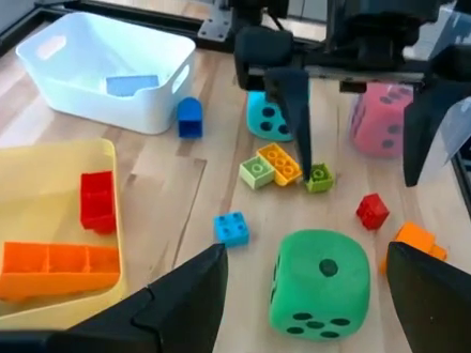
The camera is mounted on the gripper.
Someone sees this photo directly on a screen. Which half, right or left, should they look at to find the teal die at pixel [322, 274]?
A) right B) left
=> A) right
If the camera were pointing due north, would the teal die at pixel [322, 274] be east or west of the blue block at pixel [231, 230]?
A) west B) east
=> B) east
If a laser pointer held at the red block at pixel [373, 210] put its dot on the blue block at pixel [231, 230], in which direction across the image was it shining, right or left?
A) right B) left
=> B) left
